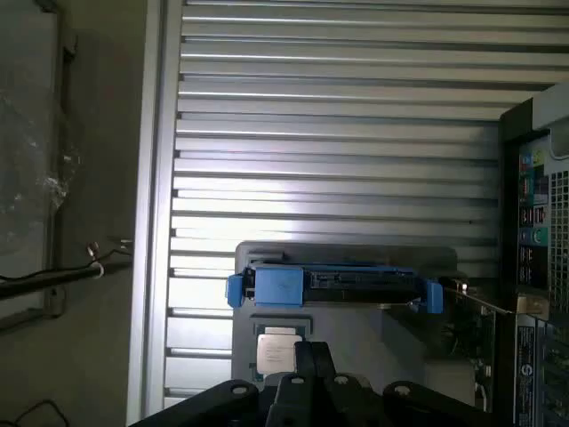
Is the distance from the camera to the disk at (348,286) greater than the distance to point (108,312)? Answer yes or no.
no

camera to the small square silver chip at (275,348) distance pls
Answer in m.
The camera is 0.321 m from the small square silver chip at (275,348).

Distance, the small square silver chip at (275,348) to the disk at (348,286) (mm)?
Straight line: 159 mm.

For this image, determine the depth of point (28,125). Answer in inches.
I'd estimate 41.9 in.

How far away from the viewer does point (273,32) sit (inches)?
Somewhere near 14.1 in.

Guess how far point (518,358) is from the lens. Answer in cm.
I'd say 32.2 cm.

